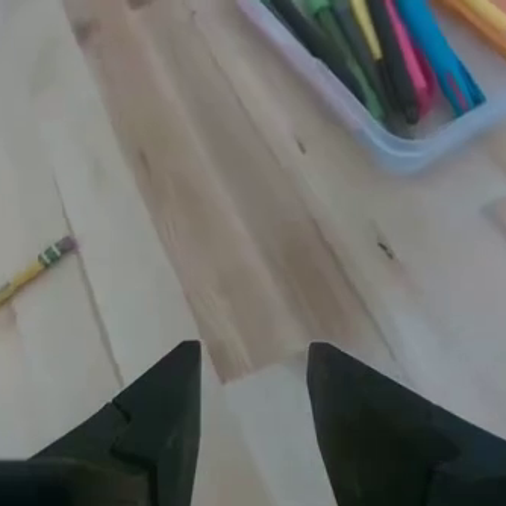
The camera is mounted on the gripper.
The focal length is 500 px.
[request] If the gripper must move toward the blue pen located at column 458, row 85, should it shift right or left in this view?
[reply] right
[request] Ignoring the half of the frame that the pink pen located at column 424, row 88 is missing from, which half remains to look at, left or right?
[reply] right
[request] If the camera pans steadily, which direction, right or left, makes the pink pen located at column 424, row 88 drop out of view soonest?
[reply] left
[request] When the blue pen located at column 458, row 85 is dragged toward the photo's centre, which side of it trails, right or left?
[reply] right
